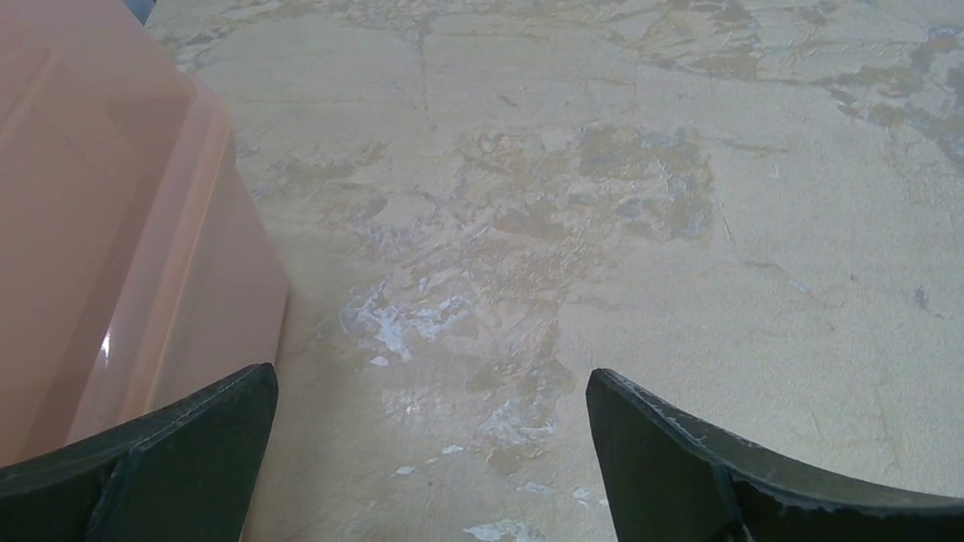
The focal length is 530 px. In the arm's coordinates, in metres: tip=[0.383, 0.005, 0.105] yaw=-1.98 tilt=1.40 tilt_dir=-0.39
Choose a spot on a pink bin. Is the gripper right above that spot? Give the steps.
Pink bin: pixel (57, 243)
Spot straight below the gripper: (459, 461)
Gap right in the picture ≈ -0.081 m
Gap up in the picture ≈ 0.015 m
Picture right, in the arm's axes = (cos(yaw), sin(yaw)) = (cos(-1.98), sin(-1.98)) = (-0.398, -0.917)
Picture up, in the arm's axes = (-sin(yaw), cos(yaw)) = (0.917, -0.398)
Move = gap right × picture right + gap up × picture up = -0.081 × (-0.398, -0.917) + 0.015 × (0.917, -0.398) = (0.046, 0.068) m
New position = tip + move = (0.383, 0.005) + (0.046, 0.068) = (0.429, 0.073) m
Length of the move = √(0.046² + 0.068²) = 0.082 m
Lined up (within 0.02 m)? 0.082 ≥ 0.02, so no
